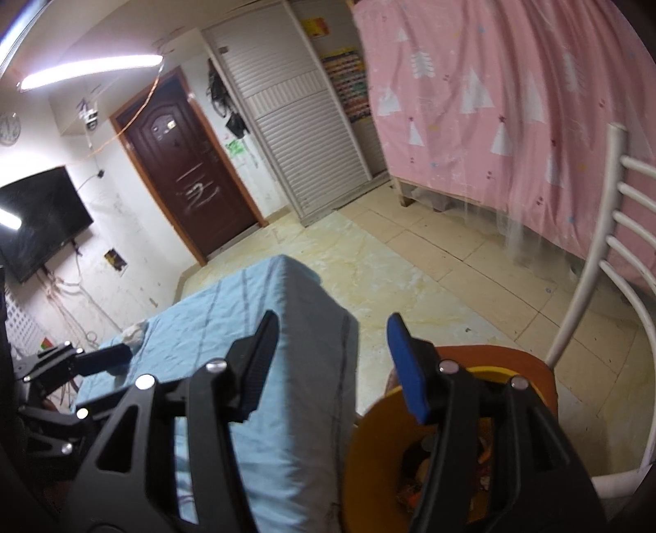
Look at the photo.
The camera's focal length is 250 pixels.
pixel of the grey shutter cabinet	(x=295, y=123)
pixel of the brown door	(x=185, y=172)
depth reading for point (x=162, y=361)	0.27 m
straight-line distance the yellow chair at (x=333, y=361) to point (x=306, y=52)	can't see any yellow chair
